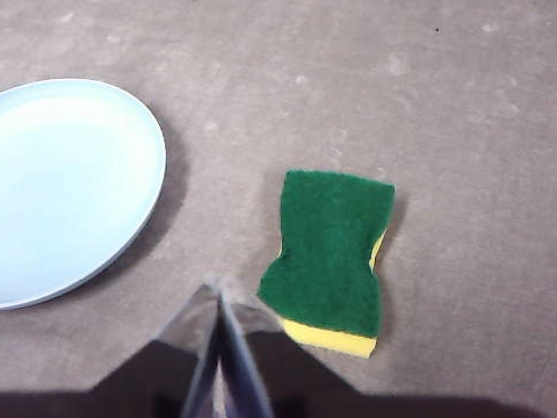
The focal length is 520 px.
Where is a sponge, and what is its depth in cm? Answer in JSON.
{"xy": [320, 285], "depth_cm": 28.8}
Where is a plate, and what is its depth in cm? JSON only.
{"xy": [23, 197], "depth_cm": 39.3}
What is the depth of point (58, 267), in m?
0.351
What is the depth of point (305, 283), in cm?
29.0
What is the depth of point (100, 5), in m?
0.536
